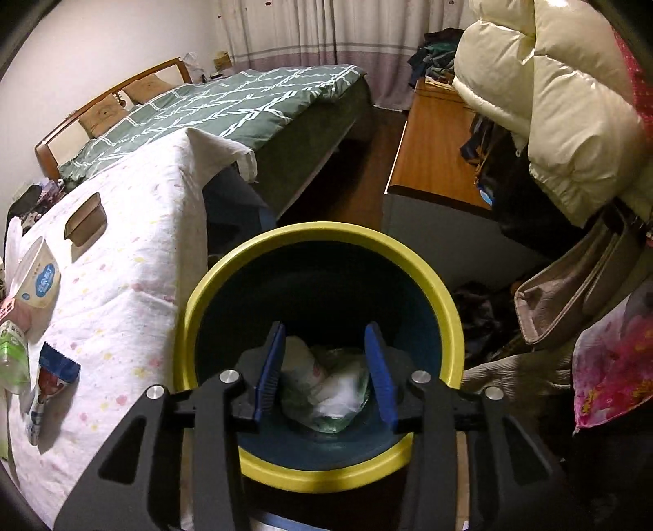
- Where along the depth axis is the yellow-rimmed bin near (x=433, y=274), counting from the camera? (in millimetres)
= 201
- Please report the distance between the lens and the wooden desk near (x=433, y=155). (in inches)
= 22.2
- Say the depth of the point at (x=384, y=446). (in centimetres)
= 13.9
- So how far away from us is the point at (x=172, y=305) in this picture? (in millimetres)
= 174
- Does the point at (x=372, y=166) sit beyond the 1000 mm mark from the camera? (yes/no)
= yes
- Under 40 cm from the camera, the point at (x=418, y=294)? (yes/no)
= yes
